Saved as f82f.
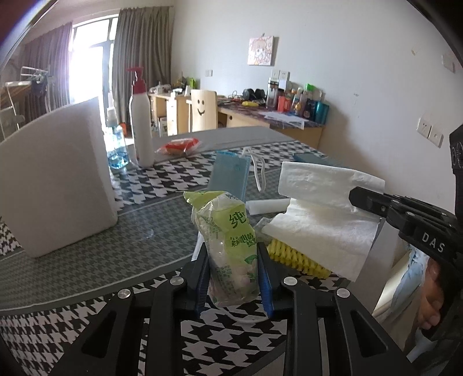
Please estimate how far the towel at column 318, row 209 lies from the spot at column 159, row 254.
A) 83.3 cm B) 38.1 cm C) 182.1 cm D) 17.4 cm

D

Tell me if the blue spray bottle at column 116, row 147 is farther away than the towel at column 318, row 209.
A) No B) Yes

B

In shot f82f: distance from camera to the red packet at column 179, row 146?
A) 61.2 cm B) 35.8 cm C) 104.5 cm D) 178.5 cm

B

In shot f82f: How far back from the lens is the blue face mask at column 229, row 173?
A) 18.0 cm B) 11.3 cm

A

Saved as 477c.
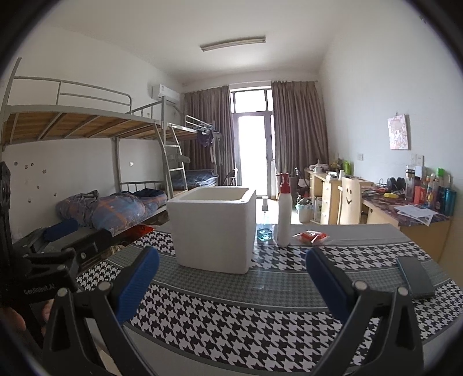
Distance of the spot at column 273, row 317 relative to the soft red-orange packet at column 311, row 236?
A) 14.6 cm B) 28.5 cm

B

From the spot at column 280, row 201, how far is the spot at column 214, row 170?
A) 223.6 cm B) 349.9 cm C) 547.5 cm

B

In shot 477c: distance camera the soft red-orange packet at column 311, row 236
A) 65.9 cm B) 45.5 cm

B

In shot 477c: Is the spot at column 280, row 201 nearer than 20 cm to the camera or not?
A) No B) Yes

A

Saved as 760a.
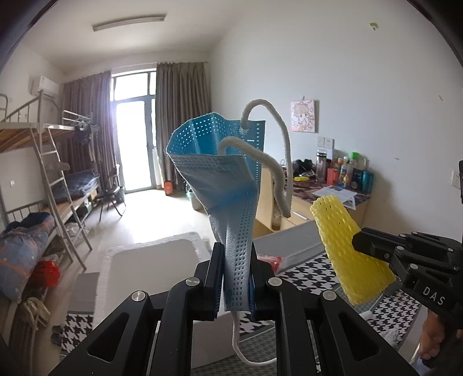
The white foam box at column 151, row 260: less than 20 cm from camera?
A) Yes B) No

B

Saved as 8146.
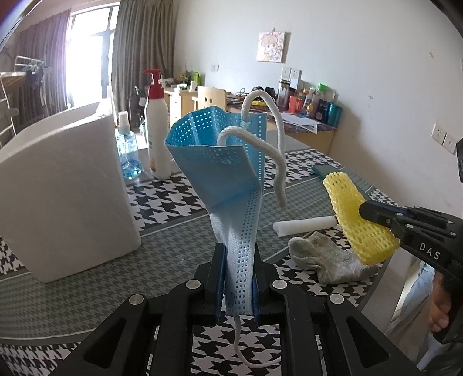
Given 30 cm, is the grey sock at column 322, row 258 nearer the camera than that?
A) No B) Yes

B

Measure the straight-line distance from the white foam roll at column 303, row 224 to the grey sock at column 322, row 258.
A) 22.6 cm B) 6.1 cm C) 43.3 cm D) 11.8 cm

B

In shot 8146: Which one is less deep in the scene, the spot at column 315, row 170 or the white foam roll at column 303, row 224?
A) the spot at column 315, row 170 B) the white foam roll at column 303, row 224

B

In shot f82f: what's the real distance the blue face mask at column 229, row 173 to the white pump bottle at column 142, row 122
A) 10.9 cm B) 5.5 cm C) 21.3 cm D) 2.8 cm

C

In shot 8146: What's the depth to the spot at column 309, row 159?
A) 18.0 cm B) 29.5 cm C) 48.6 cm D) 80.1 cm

C

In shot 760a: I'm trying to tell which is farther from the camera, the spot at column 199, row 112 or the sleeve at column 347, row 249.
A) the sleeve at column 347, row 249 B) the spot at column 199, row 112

B

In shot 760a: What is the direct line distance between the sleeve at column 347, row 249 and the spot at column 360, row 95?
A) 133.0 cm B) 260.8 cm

A

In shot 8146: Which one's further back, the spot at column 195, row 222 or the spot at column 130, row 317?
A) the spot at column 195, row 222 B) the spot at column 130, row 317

A

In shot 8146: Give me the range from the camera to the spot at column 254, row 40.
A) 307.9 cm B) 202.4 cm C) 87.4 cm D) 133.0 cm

D

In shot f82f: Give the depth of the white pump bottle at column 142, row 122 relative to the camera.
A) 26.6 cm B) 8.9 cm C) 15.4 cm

A

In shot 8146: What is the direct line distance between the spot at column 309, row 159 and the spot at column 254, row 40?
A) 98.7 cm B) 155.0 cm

B

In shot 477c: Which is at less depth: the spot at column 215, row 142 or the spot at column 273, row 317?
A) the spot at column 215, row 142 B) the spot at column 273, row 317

B

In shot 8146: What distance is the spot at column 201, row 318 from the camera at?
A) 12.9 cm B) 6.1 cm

B

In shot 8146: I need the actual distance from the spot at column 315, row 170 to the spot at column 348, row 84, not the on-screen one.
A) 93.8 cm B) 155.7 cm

A

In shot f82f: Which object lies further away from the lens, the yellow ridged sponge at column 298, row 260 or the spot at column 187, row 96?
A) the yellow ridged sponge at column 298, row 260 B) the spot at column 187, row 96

B

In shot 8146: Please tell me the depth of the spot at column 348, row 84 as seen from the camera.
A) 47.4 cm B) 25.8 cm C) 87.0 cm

C

